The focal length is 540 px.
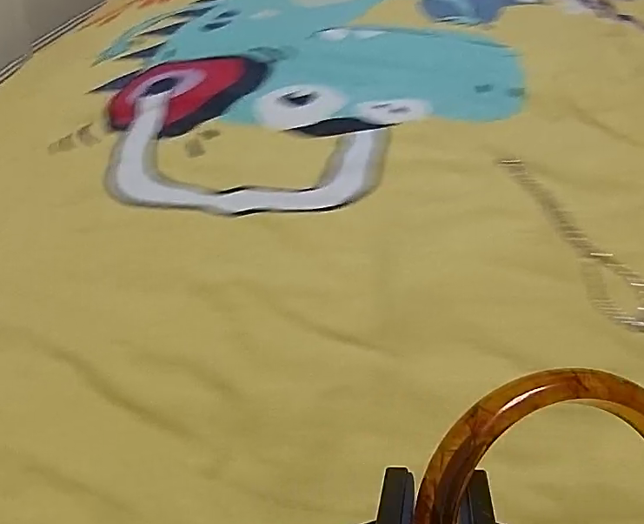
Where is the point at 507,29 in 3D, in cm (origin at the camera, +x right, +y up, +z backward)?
(24.7, 34.6, -69.2)

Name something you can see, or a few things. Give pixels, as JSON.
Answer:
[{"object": "amber bangle", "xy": [597, 451]}]

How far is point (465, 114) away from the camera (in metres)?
0.474

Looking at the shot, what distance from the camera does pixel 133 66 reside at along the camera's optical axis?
25.67 inches

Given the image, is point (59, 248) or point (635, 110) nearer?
point (59, 248)

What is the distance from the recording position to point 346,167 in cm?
41.2

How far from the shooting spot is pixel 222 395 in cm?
27.0

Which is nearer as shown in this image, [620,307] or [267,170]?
[620,307]

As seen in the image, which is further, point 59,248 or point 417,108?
point 417,108

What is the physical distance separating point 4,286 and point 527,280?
14.71 inches

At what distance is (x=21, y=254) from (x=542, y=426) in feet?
1.295

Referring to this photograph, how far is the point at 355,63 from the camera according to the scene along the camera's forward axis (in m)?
0.579

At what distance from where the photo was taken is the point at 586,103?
1.666ft

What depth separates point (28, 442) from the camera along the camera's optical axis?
0.849ft

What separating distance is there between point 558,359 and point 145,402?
0.225 metres

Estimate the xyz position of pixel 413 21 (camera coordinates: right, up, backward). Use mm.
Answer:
(115, 351, -712)

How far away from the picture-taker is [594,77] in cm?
56.2

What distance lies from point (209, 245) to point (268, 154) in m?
0.115
